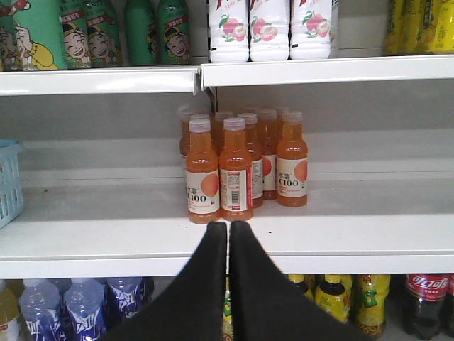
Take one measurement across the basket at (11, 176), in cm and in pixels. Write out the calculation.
True size ≈ 15.9 cm
Opposite edges: (11, 140), (11, 219)
Size in pixels = 219 − 140 = 79 px
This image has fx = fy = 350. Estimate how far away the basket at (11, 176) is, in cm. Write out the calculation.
Distance from the camera = focal length × true size / size in pixels = 350 × 15.9 / 79 = 70.4 cm
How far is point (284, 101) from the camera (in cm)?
84.0
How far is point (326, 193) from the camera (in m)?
0.800
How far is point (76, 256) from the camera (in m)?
0.583
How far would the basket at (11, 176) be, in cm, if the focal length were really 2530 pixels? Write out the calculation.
Distance from the camera = focal length × true size / size in pixels = 2530 × 15.9 / 79 = 509.2 cm
